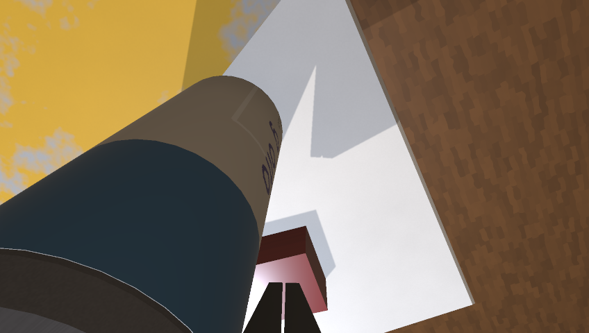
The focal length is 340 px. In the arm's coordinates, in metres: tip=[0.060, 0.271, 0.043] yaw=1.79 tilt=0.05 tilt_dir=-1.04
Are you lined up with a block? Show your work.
Block: pixel (291, 266)
Where the gripper would land: (292, 200)
Error right in the image ≈ 0.002 m
Error up in the image ≈ -0.025 m
Image right, in the arm's axes = (cos(yaw), sin(yaw)) = (cos(1.79), sin(1.79)) = (-0.217, 0.976)
Image up, in the arm's axes = (-sin(yaw), cos(yaw)) = (-0.976, -0.217)
Move = error right · image right + error up · image up = 0.002 · (-0.217, 0.976) + (-0.025) · (-0.976, -0.217) = (0.024, 0.007) m
New position = tip + move = (0.060, 0.271) + (0.024, 0.007) = (0.084, 0.278) m
Length of the move = √(0.024² + 0.007²) = 0.025 m
Lined up (within 0.02 m)? 0.025 ≥ 0.02, so no
